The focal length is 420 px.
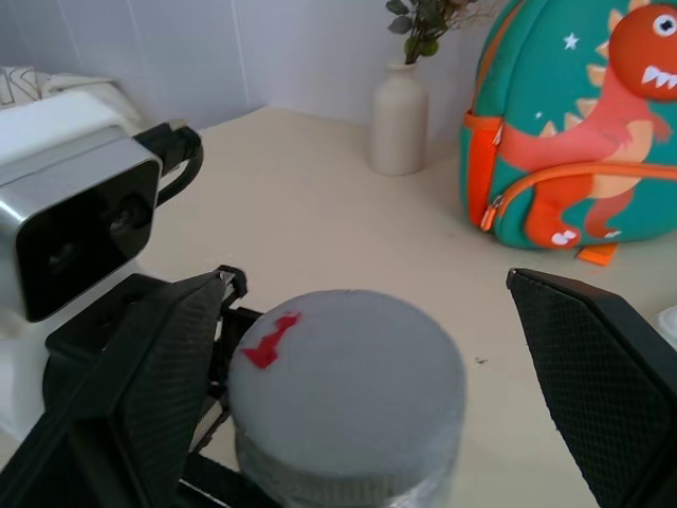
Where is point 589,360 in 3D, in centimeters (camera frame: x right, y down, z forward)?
(4.5, 1.9, 7.2)

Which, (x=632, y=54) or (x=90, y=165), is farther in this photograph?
(x=632, y=54)

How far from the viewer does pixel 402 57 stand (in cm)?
56.2

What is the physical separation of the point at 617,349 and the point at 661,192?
38.9cm

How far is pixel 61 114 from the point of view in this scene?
0.334 ft

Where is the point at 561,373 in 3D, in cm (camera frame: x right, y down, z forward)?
(4.5, 2.3, 8.0)

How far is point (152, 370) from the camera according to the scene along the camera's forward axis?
64mm

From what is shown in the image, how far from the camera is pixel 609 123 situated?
0.35 m

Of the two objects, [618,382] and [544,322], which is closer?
[618,382]

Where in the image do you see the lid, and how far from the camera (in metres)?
(348, 380), 0.084 metres

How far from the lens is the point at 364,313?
0.10 m

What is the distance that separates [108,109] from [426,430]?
11.0 cm

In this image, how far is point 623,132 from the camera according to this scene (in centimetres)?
35.0

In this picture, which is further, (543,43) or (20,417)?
(543,43)

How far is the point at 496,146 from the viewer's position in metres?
0.37

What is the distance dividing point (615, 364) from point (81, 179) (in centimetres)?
11.5

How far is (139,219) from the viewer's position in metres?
0.12
